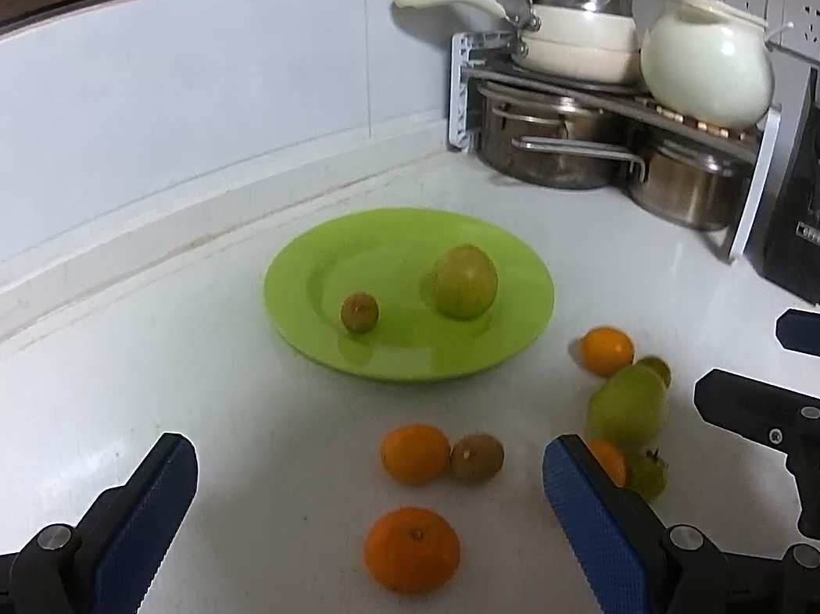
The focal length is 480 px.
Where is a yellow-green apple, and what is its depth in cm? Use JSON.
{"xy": [463, 280], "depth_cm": 32.6}
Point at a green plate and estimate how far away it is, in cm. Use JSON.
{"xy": [517, 279], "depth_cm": 37.0}
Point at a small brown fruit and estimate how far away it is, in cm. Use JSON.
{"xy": [358, 314], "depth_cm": 32.4}
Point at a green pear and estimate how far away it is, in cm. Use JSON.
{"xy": [628, 404], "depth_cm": 22.9}
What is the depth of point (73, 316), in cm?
37.0
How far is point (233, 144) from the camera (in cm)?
45.1
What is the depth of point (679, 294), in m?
0.371
